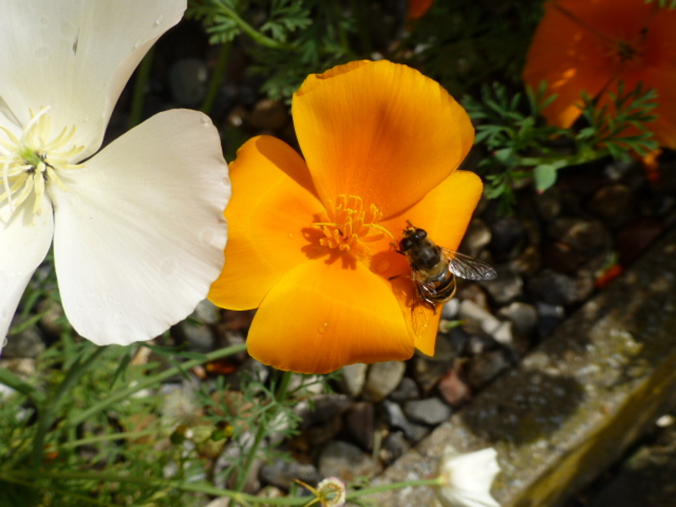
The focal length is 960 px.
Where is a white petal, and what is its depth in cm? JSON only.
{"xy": [142, 229], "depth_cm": 15.0}
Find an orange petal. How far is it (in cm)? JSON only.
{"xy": [442, 232], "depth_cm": 17.7}
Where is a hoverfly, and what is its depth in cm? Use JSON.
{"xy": [436, 273], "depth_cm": 17.1}
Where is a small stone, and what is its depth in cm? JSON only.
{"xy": [346, 461], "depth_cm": 24.1}
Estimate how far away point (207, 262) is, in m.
0.146
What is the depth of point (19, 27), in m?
0.157
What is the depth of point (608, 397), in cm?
23.6
